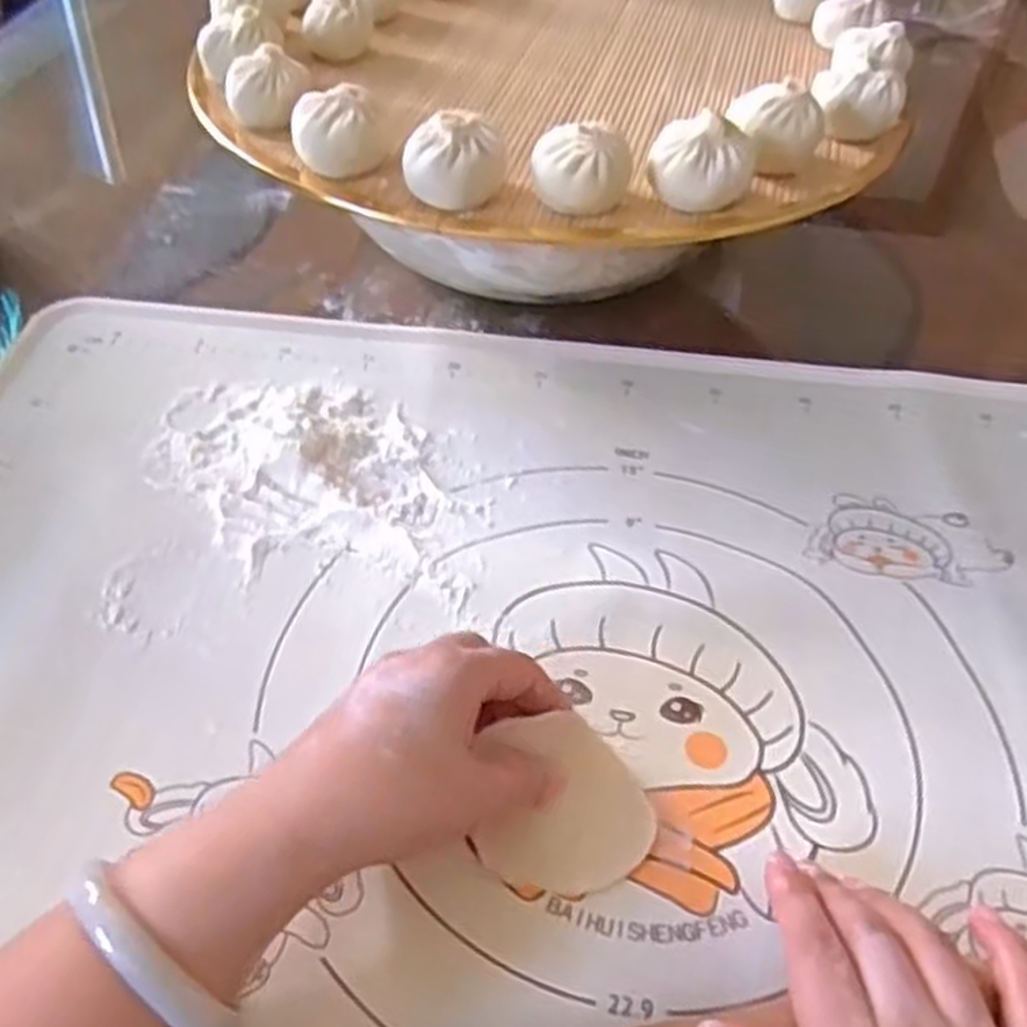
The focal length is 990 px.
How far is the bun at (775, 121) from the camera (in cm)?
48.1
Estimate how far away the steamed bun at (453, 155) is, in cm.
45.5
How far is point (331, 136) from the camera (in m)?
0.45
